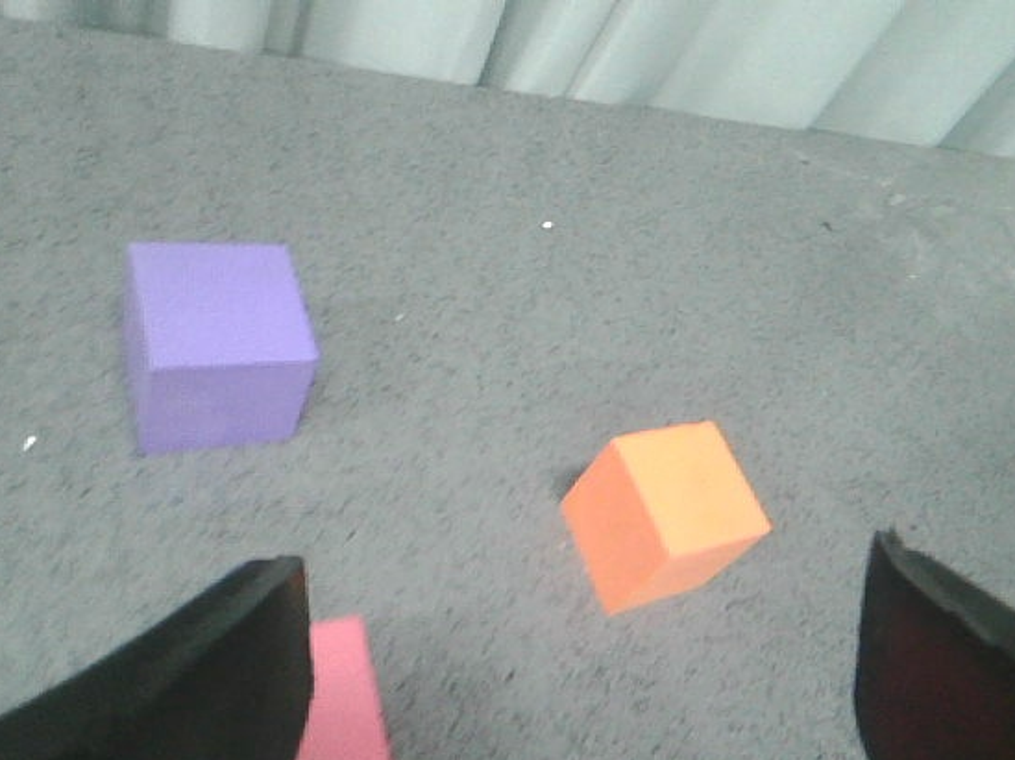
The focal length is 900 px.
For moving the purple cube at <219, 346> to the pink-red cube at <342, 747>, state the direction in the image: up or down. down
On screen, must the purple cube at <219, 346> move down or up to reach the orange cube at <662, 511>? down
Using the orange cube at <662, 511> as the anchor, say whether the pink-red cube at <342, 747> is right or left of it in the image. left
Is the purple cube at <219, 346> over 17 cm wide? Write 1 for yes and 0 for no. 0
